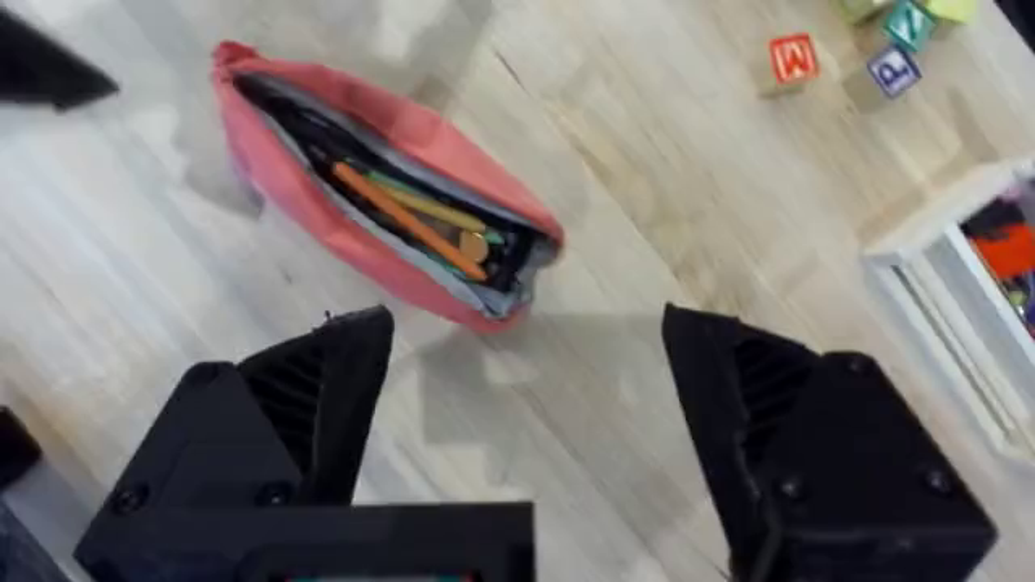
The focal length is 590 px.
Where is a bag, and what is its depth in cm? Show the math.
Location: (350, 154)
Edges: (214, 68), (532, 283)
Apparent size = √((532 - 214)² + (283 - 68)²) = 384 px
Actual size ≈ 22.2 cm
Depth = focal length × actual size / apparent size = 590 × 22.2 / 384 = 34.1 cm
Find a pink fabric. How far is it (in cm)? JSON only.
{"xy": [411, 126], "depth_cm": 34.5}
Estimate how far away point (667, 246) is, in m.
0.419
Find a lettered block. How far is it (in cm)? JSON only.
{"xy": [911, 23], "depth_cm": 39.9}
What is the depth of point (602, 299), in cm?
41.6
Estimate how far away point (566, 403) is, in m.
0.414
